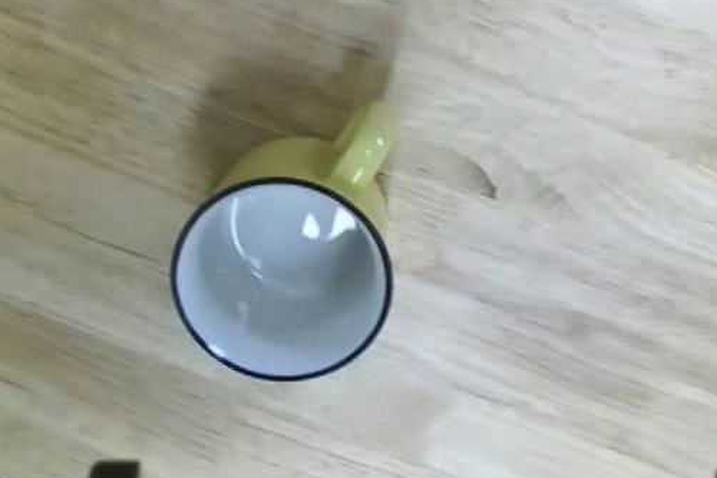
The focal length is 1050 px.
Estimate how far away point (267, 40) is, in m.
0.491
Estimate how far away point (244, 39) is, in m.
0.492
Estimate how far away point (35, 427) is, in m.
0.616
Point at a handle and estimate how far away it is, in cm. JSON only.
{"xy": [364, 142], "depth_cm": 43.0}
